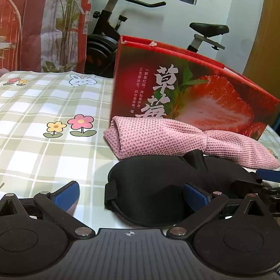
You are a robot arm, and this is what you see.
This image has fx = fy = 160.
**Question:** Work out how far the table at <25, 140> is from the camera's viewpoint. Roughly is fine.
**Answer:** about 7 inches

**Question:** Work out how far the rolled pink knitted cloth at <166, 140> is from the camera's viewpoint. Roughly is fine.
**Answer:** about 8 inches

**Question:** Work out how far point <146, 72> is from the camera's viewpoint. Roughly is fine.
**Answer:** about 7 inches

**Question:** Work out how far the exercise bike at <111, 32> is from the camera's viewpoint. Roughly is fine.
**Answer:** about 33 inches

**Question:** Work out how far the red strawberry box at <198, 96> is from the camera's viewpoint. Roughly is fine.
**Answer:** about 8 inches

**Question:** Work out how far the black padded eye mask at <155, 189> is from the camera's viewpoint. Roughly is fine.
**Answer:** about 6 inches

